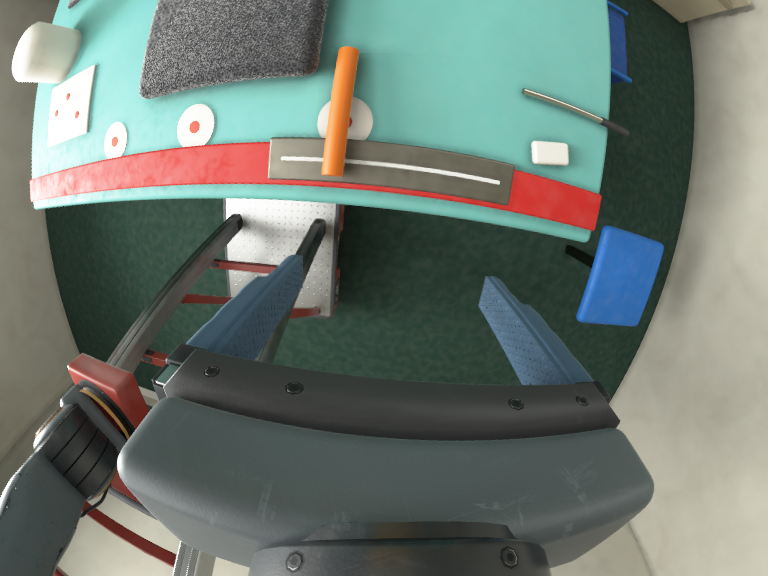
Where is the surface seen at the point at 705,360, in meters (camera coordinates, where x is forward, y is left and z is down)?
(1.010, -1.942, 0.438)

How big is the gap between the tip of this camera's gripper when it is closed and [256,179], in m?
0.491

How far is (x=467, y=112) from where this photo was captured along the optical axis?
1.667ft

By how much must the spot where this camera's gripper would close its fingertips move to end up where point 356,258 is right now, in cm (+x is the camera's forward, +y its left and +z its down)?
(123.3, 14.0, -13.8)

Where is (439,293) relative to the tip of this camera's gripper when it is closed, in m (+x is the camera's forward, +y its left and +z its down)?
(1.296, -0.275, 0.033)

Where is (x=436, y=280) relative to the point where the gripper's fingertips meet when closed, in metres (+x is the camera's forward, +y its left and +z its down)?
(1.269, -0.255, -0.033)

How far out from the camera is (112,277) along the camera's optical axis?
1500 mm

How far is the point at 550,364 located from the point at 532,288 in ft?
5.111

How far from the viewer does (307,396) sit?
6.8 centimetres

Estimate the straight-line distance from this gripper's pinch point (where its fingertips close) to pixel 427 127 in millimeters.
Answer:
449

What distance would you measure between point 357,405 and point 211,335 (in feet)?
0.227

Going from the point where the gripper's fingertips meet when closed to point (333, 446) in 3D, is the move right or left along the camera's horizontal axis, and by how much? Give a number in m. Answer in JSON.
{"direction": "left", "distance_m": 0.017}

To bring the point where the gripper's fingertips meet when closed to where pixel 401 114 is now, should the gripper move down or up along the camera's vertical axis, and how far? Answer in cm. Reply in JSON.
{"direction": "up", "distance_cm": 33.3}

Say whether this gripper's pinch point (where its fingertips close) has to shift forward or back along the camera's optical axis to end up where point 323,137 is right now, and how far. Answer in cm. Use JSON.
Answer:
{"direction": "forward", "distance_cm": 32.2}

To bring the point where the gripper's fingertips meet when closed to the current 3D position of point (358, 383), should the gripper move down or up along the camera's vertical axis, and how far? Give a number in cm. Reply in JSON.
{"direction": "down", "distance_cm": 3.0}

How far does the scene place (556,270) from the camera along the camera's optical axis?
4.730 feet

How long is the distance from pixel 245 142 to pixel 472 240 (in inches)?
44.43

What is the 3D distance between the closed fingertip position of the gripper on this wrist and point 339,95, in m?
0.433

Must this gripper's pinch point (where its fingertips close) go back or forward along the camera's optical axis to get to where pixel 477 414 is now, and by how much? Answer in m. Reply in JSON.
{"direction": "back", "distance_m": 0.141}

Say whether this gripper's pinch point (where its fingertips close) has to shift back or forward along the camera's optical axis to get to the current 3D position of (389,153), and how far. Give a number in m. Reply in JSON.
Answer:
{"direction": "forward", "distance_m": 0.324}
